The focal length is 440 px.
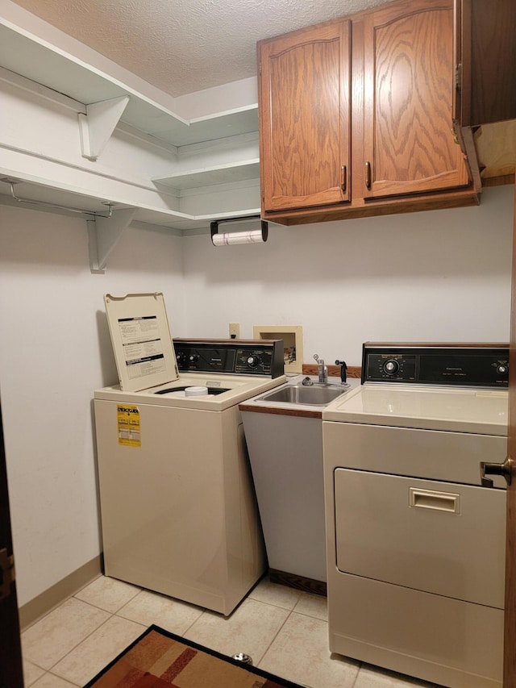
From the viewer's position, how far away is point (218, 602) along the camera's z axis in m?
1.87

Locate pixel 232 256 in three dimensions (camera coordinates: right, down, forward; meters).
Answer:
(-0.15, -0.53, 2.64)

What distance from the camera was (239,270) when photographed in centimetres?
262

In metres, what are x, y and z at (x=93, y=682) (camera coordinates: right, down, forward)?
(-0.58, 1.20, 1.56)

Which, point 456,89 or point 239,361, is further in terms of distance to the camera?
point 239,361

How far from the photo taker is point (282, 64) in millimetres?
1998

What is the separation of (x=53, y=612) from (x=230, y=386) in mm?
1248

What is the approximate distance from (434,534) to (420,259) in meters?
1.27

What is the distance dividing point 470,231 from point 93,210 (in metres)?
1.74

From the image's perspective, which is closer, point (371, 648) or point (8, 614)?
point (8, 614)

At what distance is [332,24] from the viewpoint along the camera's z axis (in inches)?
74.2

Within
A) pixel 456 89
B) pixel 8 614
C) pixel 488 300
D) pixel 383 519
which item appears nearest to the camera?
pixel 8 614

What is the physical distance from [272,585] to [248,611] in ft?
0.66

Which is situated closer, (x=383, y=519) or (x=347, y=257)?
(x=383, y=519)

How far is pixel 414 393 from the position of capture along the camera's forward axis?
1.80 m

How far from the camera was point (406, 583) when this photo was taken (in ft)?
4.90

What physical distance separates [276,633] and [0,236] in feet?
6.33

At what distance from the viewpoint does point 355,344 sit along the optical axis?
231 cm

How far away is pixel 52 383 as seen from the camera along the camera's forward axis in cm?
194

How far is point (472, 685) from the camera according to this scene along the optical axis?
1.44m

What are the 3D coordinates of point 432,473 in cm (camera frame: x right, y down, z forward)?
(56, 41, 141)

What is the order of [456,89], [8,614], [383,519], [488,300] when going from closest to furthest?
[8,614] < [456,89] < [383,519] < [488,300]

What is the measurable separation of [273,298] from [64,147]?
1.27 meters
